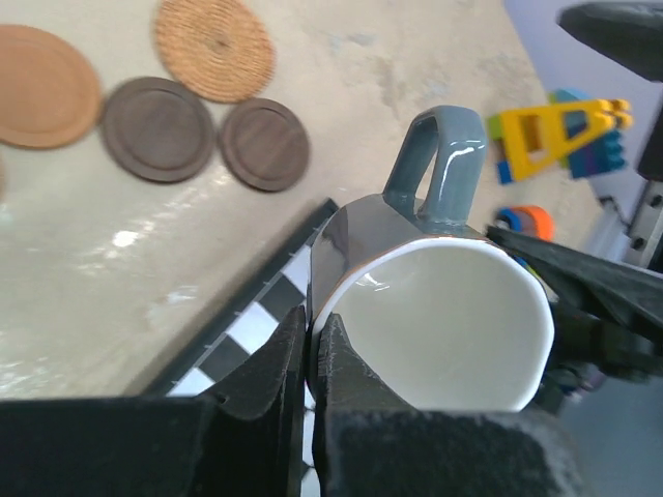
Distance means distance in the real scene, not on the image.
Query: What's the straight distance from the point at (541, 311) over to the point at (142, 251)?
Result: Approximately 11.7 inches.
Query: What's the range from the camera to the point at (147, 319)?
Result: 12.7 inches from the camera.
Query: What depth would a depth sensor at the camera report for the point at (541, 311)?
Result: That's 5.2 inches.
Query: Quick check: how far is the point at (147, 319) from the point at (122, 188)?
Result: Just about 4.2 inches.
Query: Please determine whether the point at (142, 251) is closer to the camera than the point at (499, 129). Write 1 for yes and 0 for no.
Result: 1
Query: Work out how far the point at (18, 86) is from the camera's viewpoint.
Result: The camera is 11.3 inches from the point at (18, 86).
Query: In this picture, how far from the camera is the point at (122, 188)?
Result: Somewhere near 12.7 inches.
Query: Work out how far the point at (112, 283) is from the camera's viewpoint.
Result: I'd estimate 12.3 inches.
